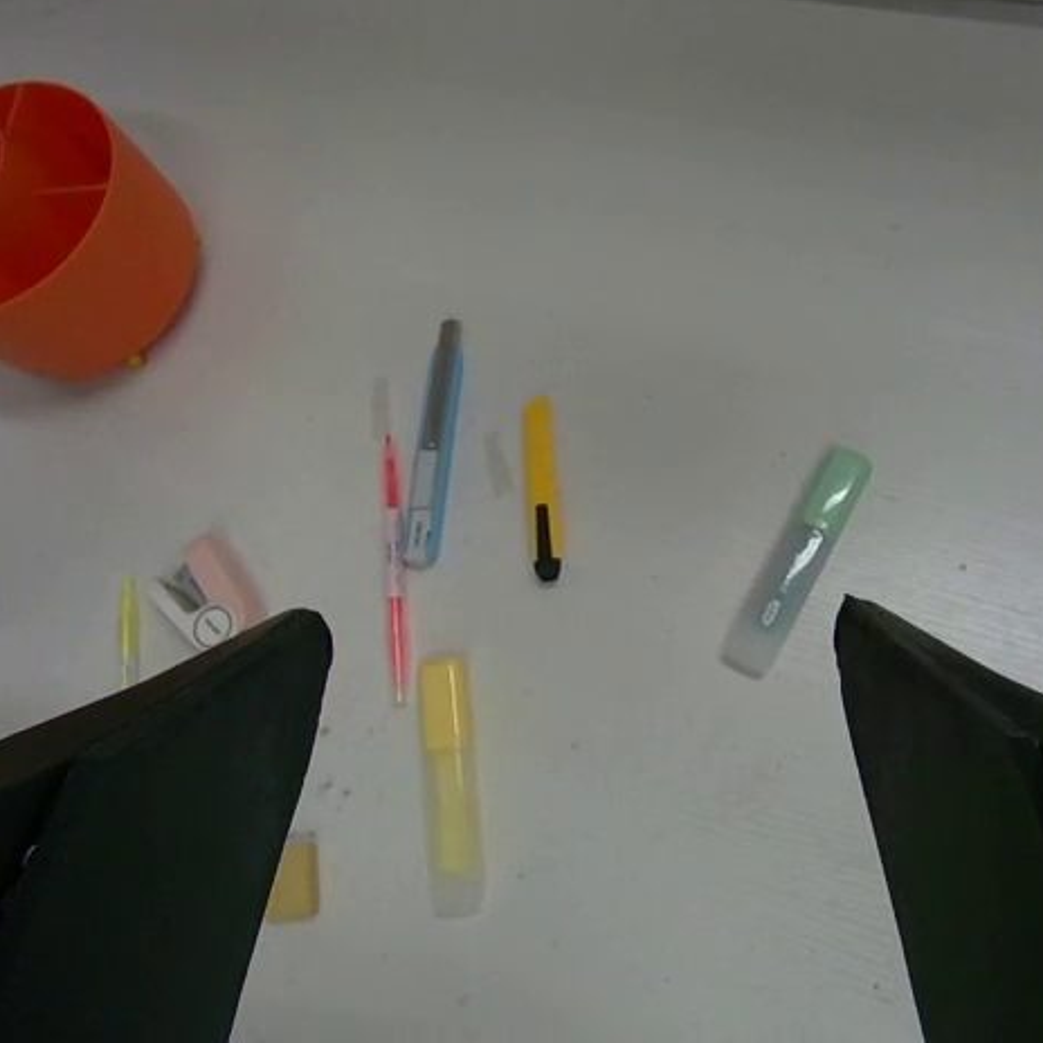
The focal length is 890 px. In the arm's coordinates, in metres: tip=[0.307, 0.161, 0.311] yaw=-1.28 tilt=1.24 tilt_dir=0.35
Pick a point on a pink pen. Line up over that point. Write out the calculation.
Pink pen: pixel (390, 448)
Where the gripper would land: (701, 766)
Error right in the image ~ -0.162 m
Error up in the image ~ 0.170 m
Image right, in the arm's axes = (cos(yaw), sin(yaw)) = (cos(-1.28), sin(-1.28)) = (0.287, -0.958)
Image up, in the arm's axes = (-sin(yaw), cos(yaw)) = (0.958, 0.287)
Move = error right * image right + error up * image up = -0.162 * (0.287, -0.958) + 0.170 * (0.958, 0.287) = (0.116, 0.204) m
Goal = tip + move = (0.307, 0.161) + (0.116, 0.204) = (0.423, 0.365) m
Distance to move = sqrt(0.116**2 + 0.204**2) = 0.235 m
Lined up to begin with (within 0.02 m)? 0.235 >= 0.02, so no
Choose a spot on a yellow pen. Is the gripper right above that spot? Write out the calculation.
Yellow pen: pixel (545, 504)
Where the gripper would land: (701, 766)
Error right in the image ~ -0.073 m
Error up in the image ~ 0.129 m
Image right, in the arm's axes = (cos(yaw), sin(yaw)) = (cos(-1.28), sin(-1.28)) = (0.287, -0.958)
Image up, in the arm's axes = (-sin(yaw), cos(yaw)) = (0.958, 0.287)
Move = error right * image right + error up * image up = -0.073 * (0.287, -0.958) + 0.129 * (0.958, 0.287) = (0.103, 0.107) m
Goal = tip + move = (0.307, 0.161) + (0.103, 0.107) = (0.410, 0.268) m
Distance to move = sqrt(0.103**2 + 0.107**2) = 0.149 m
Lined up (within 0.02 m)? 0.149 >= 0.02, so no
